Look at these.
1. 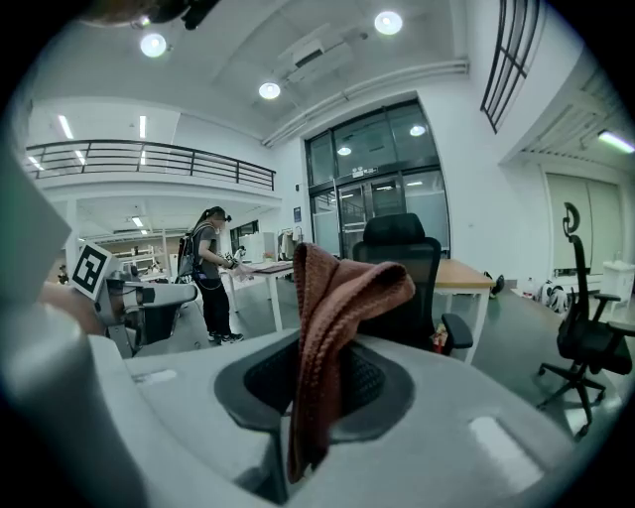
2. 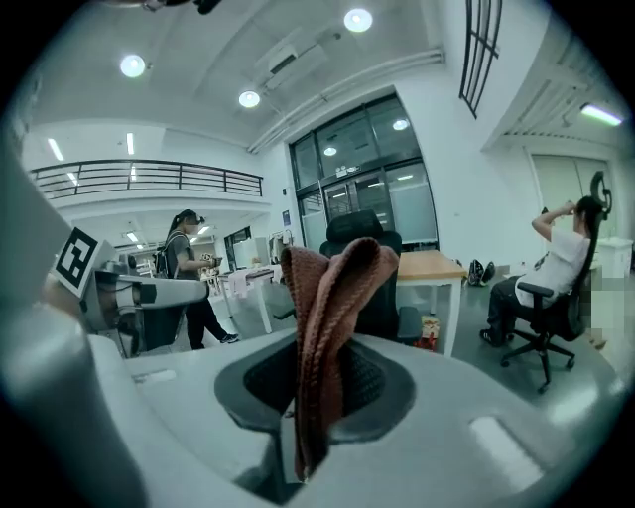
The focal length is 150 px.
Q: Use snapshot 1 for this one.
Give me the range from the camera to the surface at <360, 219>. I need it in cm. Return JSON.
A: {"estimate_cm": 356}
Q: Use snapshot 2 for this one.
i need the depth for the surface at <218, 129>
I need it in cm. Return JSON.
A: {"estimate_cm": 308}
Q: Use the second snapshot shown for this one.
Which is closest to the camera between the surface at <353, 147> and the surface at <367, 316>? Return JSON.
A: {"estimate": "surface at <367, 316>"}
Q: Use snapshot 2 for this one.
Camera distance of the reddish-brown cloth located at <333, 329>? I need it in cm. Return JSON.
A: {"estimate_cm": 7}
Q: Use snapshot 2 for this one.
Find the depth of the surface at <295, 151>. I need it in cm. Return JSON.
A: {"estimate_cm": 424}
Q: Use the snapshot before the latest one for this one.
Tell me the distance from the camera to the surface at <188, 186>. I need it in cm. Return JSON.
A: {"estimate_cm": 249}
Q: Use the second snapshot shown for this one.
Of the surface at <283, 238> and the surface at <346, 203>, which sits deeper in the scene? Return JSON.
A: {"estimate": "surface at <283, 238>"}
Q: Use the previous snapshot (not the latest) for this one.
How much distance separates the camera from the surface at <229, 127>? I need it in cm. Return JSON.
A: {"estimate_cm": 312}
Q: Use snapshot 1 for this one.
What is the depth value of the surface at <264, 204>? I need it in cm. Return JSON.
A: {"estimate_cm": 422}
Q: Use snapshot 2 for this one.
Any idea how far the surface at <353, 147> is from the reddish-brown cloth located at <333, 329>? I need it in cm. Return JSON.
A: {"estimate_cm": 432}
